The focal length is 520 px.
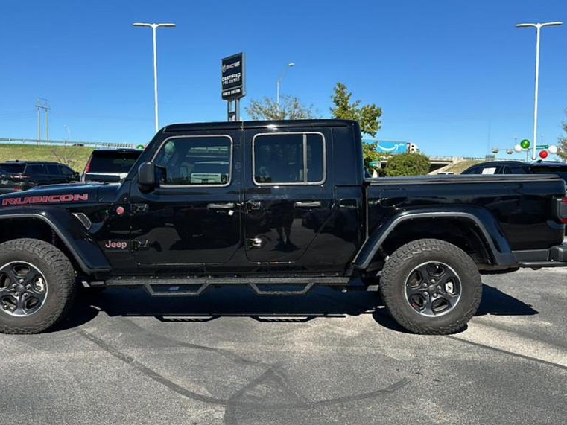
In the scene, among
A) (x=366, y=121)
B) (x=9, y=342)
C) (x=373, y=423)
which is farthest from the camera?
(x=366, y=121)

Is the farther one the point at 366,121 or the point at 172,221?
the point at 366,121

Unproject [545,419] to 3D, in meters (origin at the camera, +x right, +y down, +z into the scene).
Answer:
(1.59, 1.26, 3.17)

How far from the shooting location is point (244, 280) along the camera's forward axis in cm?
478

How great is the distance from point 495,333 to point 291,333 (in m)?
1.90

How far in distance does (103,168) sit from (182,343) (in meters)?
8.06

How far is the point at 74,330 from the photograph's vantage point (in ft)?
16.1

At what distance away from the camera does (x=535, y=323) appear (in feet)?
17.1

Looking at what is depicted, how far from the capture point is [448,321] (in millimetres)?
4707

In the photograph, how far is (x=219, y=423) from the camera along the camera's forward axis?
309 cm

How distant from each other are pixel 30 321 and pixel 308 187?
284cm

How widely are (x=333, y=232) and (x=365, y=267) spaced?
17.1 inches

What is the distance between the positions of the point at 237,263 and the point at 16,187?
18.3 m

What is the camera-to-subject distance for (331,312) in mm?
5625

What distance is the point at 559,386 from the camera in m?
3.65

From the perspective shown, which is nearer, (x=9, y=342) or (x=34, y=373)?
(x=34, y=373)

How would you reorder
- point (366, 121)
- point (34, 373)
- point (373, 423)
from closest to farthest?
point (373, 423) → point (34, 373) → point (366, 121)

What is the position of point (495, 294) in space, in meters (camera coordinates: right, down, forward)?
(2.62, 1.01, 6.46)

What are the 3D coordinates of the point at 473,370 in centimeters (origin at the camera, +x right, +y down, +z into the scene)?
(144, 120, 395)

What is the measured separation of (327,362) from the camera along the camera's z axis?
13.4 feet

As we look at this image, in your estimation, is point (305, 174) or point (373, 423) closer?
point (373, 423)

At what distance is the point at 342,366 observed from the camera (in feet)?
13.2

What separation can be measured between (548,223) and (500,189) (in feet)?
1.79
